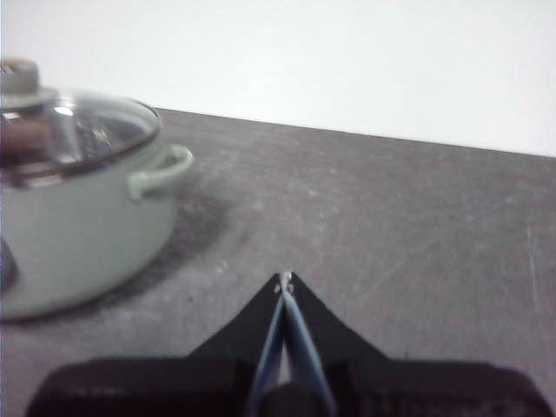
- Give a pixel on the lid, and its distance along the optical axis in m. It may not be in the frame, in which case answer 'unknown'.
- (82, 130), 0.442 m
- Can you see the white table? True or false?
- false
- dist the spot at pixel (499, 69) to the spot at pixel (4, 215)?
- About 0.719 m.
- What is the depth value of the spot at pixel (539, 251)?
- 0.452 m from the camera.
